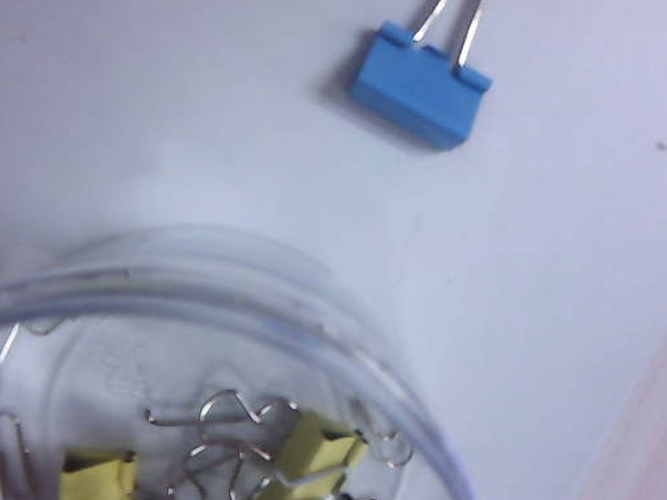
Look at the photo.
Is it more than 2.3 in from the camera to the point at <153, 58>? yes
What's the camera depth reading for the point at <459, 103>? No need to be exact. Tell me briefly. Close to 5 in.
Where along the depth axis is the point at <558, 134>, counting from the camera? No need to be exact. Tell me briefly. Roughly 5 in.
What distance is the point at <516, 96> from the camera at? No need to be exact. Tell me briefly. Looks like 5 in.
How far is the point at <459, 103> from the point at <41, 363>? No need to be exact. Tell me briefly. I get 4 in.
